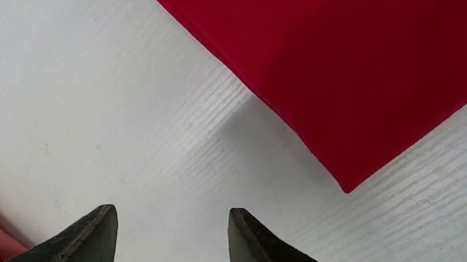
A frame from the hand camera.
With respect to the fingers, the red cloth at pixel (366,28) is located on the right.
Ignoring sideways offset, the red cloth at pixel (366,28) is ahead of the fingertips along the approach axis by 0.071 m.
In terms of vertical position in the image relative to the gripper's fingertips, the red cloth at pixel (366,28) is further up.
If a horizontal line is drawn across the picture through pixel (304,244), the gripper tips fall above it.
